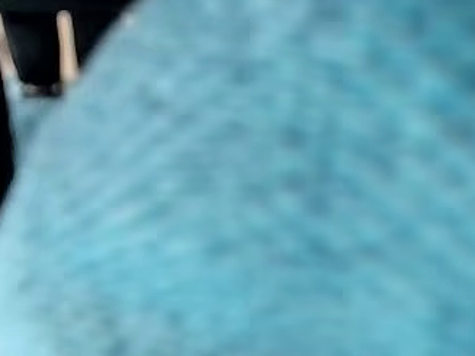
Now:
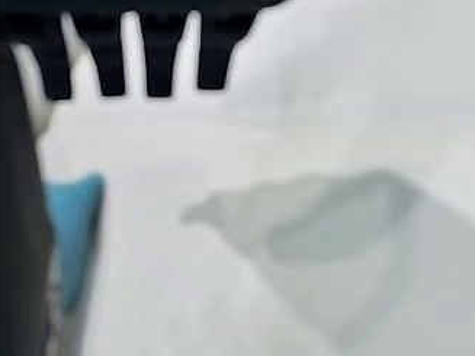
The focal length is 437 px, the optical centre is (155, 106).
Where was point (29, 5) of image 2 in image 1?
on the gripper
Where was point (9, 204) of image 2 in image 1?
on the gripper
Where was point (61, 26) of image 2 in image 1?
on the gripper
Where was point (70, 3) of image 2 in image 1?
on the gripper
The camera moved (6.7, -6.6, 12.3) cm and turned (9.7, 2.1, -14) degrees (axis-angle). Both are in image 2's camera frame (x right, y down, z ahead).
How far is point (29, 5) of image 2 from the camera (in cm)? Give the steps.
Same point in image 1: it moves with the camera, so can't triangulate
Estimated depth: about 6.7 cm
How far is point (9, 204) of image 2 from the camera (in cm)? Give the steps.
Same point in image 1: it moves with the camera, so can't triangulate
Estimated depth: about 6.8 cm
